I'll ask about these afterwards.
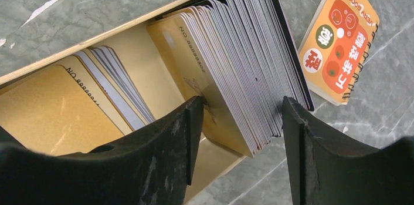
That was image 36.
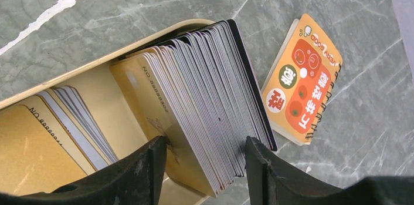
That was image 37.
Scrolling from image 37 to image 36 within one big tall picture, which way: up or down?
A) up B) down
B) down
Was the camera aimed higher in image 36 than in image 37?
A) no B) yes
A) no
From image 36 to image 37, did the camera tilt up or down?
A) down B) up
B) up
